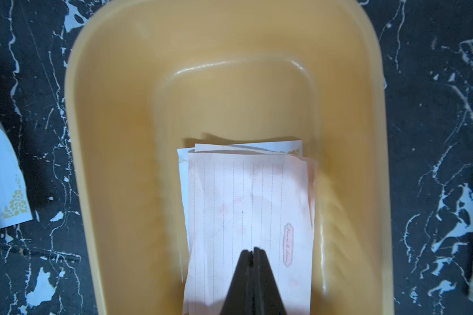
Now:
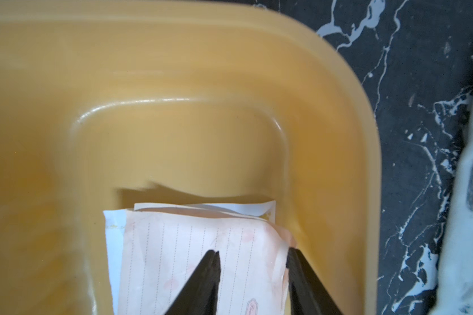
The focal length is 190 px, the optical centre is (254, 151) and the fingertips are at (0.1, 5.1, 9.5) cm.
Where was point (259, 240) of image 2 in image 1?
[287, 172]
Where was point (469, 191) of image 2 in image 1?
out of view
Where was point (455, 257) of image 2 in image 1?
out of view
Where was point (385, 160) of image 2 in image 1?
[411, 102]
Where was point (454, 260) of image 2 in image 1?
out of view
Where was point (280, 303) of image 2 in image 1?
[310, 220]
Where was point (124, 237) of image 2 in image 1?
[188, 171]
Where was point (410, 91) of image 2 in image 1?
[431, 35]
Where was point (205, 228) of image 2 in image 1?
[244, 164]
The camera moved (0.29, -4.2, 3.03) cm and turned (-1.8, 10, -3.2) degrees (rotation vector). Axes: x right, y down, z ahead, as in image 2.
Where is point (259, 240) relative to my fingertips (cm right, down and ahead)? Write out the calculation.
In image 1: (287, 172)
Lens distortion: small
Without the rotation = (287, 172) rotated by (1.8, -10, 3.2) degrees = (252, 167)
Shift in y = 167 - 240 = -73 px
Pixels from centre = 167 - 151 = 16 px
Depth = (focal length · move down - pixels from centre · move ahead) / shift = (190 · (-4.2) - 16 · 3.03) / (-73) = (-798 - 48.48) / (-73) = -846.48 / (-73) = 11.6 cm
Right of the camera ≈ 0.3 cm
Down from the camera ≈ 5.1 cm
From the fingertips = (right, down, depth) - fingertips = (0.3, 5.1, 11.6) - (0.1, 5.1, 9.5) = (0.2, 0.0, 2.1) cm
Between the fingers? no
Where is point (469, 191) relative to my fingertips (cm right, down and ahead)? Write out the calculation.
In image 1: out of view, so can't triangulate
Depth by eye ≈ 14.3 cm
Right of the camera ≈ 16.2 cm
Down from the camera ≈ 2.8 cm
From the fingertips = (right, down, depth) - fingertips = (16.2, 2.8, 14.3) - (0.1, 5.1, 9.5) = (16.1, -2.3, 4.8) cm
Between the fingers? no
